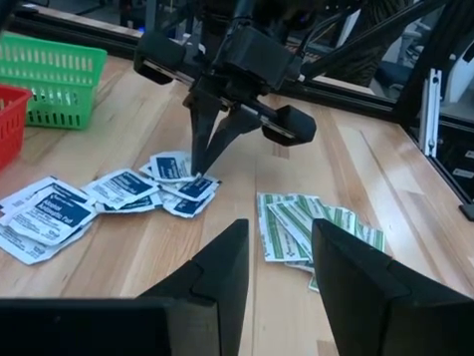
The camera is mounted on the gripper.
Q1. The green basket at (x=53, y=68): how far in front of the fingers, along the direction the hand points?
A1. 30.7 cm

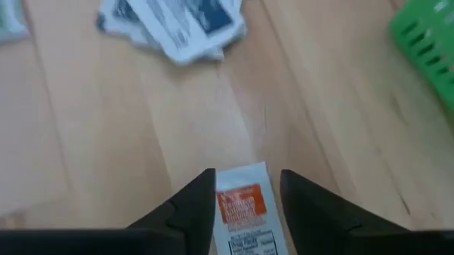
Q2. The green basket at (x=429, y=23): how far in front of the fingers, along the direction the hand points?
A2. 3.6 cm

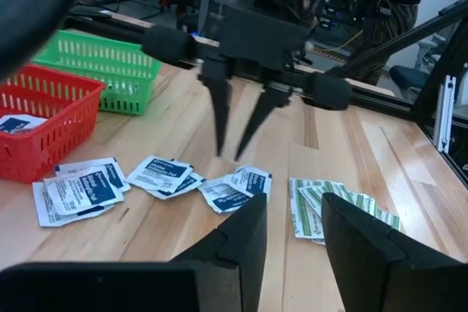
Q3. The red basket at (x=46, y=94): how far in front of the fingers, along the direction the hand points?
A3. 19.5 cm

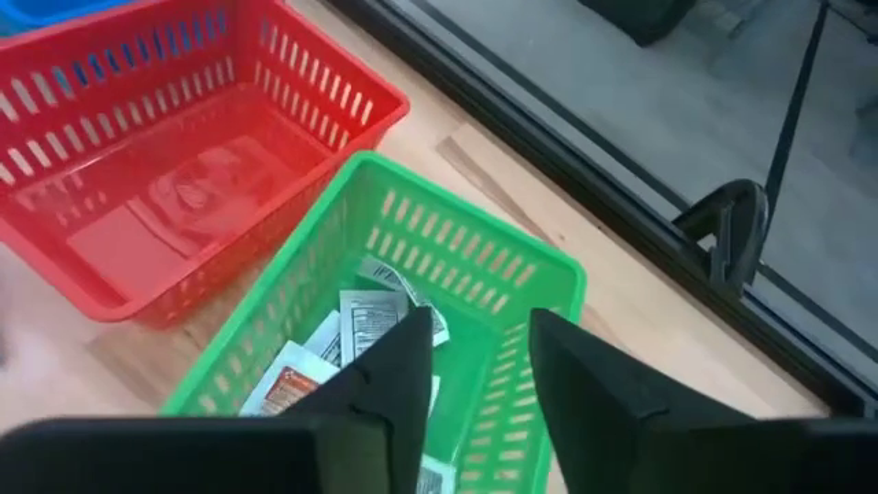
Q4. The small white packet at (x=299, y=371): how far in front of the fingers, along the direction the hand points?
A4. 5.5 cm

